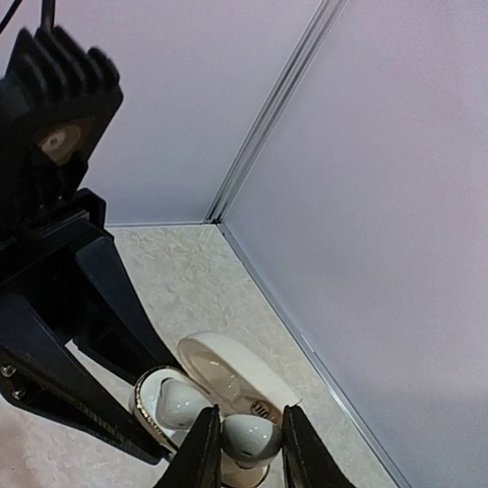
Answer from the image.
What are the coordinates, in millimetres, of the white earbud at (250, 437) in a camera-centered frame with axes x right, y down, z forward? (1, 52, 83)
